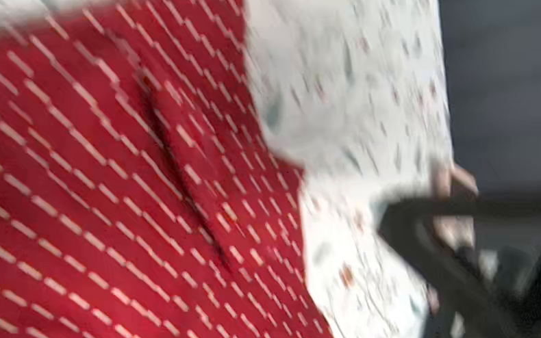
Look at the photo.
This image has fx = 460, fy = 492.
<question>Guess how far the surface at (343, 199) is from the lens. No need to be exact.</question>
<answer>37 centimeters.</answer>
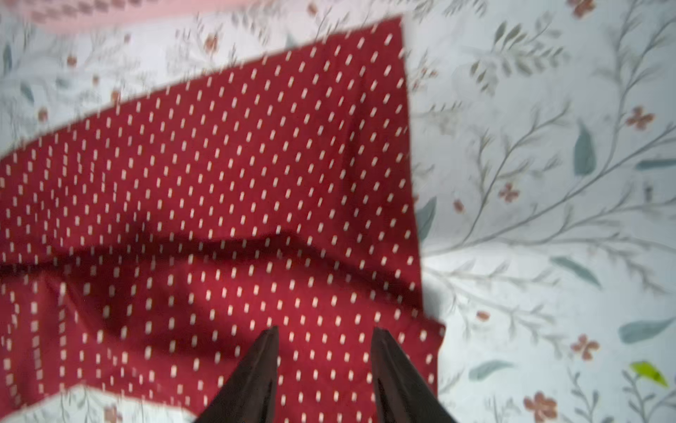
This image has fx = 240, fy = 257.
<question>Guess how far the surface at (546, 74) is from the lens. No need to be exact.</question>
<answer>16 centimeters.</answer>
